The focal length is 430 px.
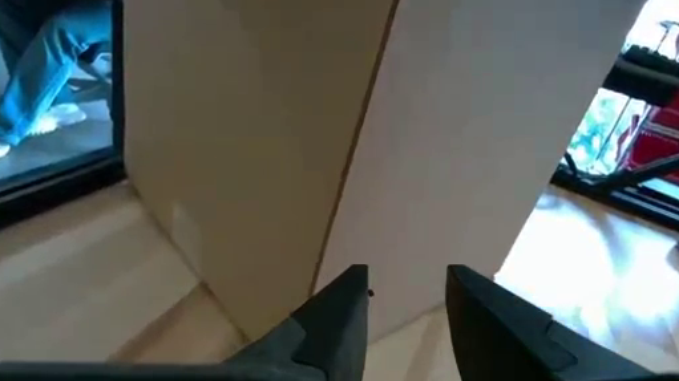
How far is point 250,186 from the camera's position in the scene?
235mm

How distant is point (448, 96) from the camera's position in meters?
0.197

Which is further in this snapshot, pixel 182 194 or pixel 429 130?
pixel 182 194

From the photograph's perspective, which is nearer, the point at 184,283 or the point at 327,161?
the point at 327,161

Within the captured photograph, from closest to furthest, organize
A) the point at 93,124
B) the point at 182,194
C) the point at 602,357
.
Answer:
the point at 602,357 < the point at 182,194 < the point at 93,124

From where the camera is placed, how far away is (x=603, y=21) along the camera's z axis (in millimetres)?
264

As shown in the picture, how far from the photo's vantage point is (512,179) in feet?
0.990

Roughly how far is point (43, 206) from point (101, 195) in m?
0.040

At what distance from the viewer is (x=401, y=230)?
235 millimetres

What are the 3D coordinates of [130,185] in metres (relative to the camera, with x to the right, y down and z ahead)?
(-0.180, -0.004, 0.385)

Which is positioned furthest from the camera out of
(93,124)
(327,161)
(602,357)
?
(93,124)

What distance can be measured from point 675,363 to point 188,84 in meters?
0.434

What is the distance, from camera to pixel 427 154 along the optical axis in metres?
0.212

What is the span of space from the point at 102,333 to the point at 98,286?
0.134 ft

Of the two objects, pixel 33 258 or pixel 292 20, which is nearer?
pixel 292 20

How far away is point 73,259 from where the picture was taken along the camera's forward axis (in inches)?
11.73

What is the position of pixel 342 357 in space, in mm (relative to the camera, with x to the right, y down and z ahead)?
(0, 24, 61)

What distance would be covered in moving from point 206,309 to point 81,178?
6.65 inches

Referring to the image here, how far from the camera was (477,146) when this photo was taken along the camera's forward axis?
241mm

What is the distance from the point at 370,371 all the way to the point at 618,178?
0.691 m

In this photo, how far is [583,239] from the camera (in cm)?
48.8

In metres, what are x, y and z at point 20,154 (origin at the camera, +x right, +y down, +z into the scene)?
(-1.020, -0.113, 1.448)
